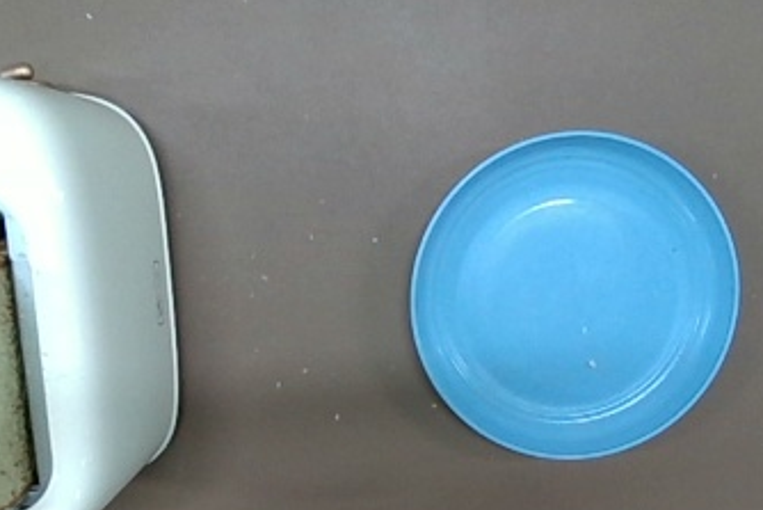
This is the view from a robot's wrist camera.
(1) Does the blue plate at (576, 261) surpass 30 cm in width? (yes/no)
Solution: no
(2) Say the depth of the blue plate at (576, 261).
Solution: 546 mm or so.
